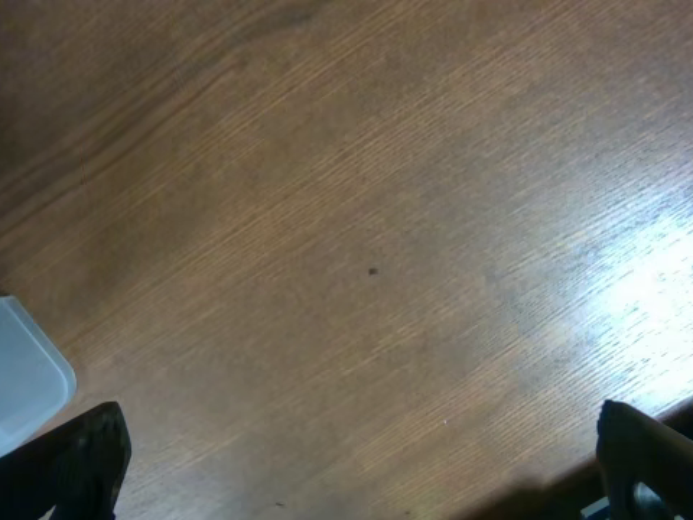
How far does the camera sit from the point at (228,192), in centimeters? 27 cm.
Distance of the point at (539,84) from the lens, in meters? 0.26 m.
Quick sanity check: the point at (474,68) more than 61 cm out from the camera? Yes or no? No.
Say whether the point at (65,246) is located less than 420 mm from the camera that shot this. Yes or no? Yes.
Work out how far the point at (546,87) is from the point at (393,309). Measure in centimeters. 15 cm.
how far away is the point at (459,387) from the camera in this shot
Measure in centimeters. 28 cm.
